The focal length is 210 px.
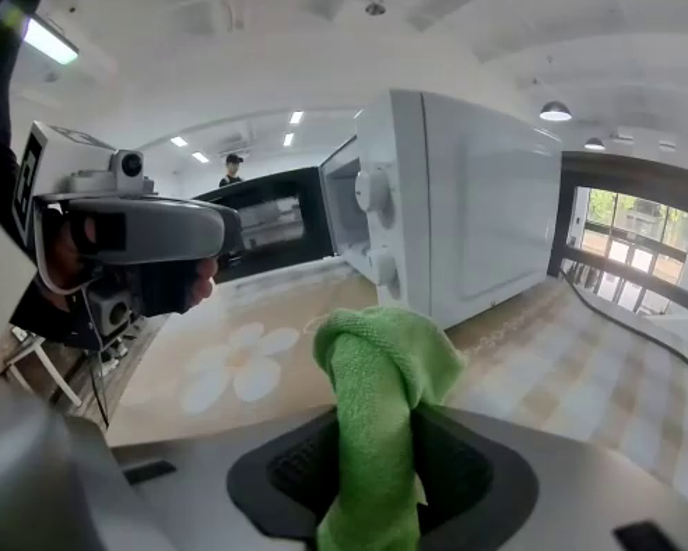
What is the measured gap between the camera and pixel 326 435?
0.229 ft

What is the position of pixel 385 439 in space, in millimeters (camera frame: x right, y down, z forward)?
(15, 66, 69)

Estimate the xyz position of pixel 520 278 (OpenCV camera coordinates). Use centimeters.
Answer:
(25.2, -0.1, 24.1)

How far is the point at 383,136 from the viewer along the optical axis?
0.512 feet

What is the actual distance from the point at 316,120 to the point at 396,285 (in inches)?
163.04

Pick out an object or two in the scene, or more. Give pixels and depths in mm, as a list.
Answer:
- green cloth (378, 367): 87 mm

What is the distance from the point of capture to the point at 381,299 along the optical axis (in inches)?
10.48

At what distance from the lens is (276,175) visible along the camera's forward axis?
0.51 meters

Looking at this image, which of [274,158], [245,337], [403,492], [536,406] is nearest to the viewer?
[403,492]

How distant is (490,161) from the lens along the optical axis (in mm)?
166

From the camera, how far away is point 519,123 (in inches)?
6.40

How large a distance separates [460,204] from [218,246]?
188 millimetres

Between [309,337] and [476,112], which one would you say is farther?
[309,337]

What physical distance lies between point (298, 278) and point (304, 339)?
0.25 m

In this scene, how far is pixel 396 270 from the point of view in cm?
20.0

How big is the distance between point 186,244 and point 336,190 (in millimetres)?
486

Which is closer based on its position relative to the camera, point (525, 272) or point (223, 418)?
point (223, 418)

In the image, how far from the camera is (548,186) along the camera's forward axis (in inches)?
8.02
